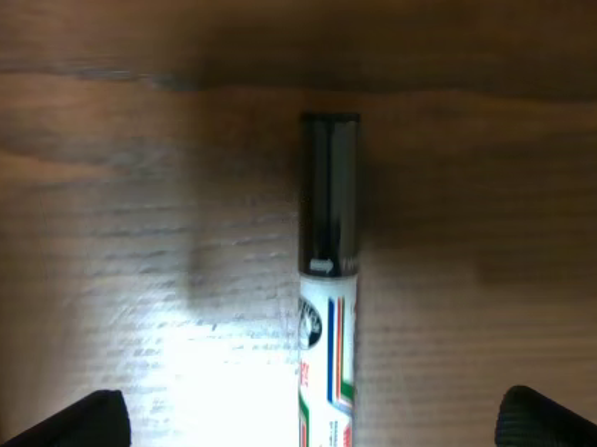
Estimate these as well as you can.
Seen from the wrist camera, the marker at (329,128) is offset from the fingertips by 5 mm to the right.
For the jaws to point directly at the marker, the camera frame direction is up.
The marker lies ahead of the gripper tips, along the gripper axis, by 38 mm.
